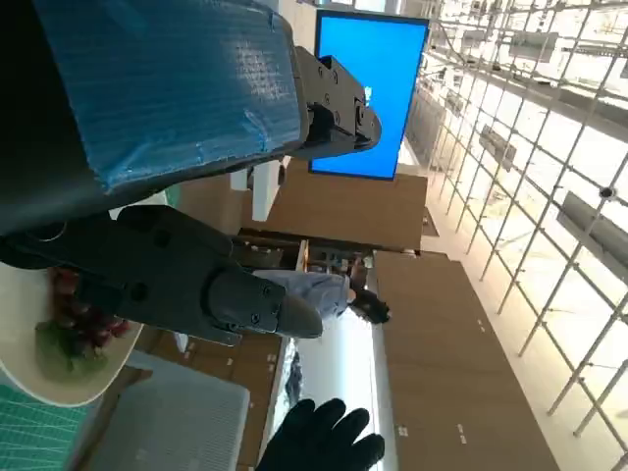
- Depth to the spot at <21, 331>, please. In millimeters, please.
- 303 mm
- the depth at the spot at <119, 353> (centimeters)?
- 39.8 cm
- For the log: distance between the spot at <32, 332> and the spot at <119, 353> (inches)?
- 3.8 in
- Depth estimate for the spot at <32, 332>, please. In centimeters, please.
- 31.5 cm
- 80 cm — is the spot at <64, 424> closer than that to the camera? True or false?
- true
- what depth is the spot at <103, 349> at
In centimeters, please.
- 38.9 cm
